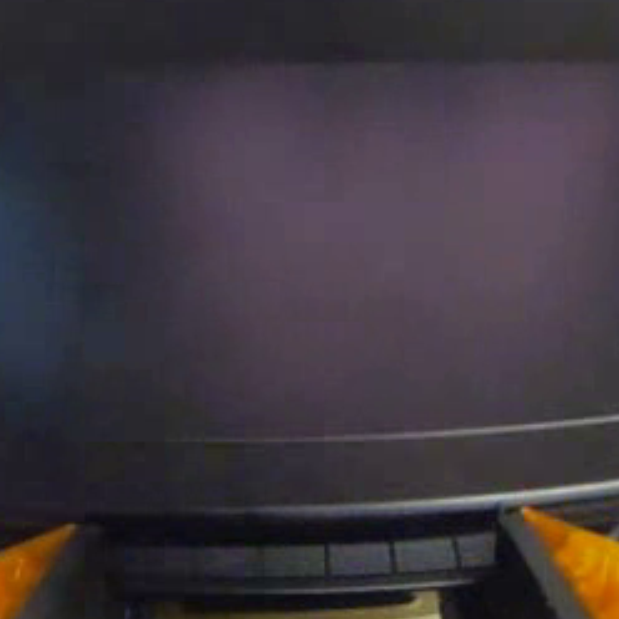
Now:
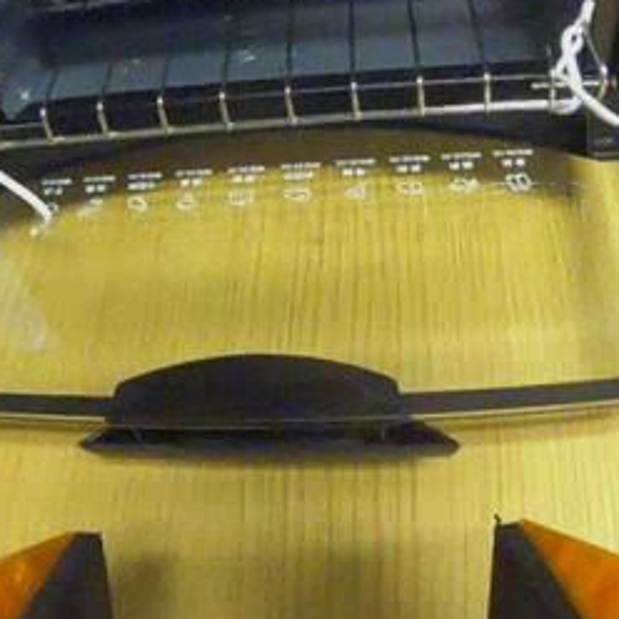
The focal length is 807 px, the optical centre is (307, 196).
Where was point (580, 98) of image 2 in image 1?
out of view
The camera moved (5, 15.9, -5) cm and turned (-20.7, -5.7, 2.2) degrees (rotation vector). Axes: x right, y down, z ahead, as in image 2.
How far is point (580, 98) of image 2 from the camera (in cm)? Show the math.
Match in image 1: out of view, so can't triangulate
Depth ≈ 28.2 cm
